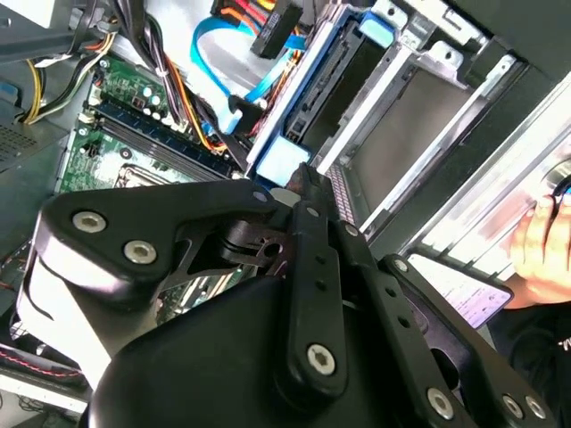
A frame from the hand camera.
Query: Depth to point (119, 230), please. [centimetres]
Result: 7.5cm.
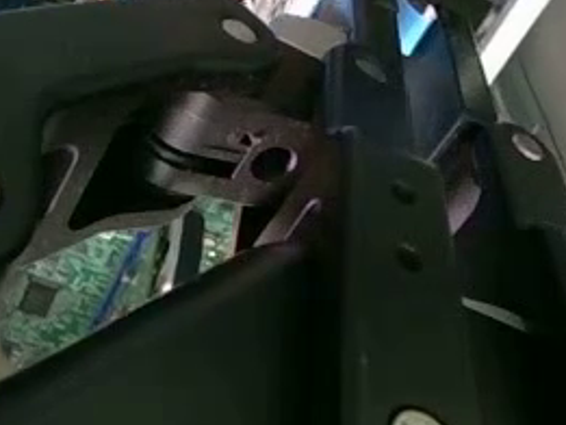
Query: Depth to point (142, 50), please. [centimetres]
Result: 9.9cm.
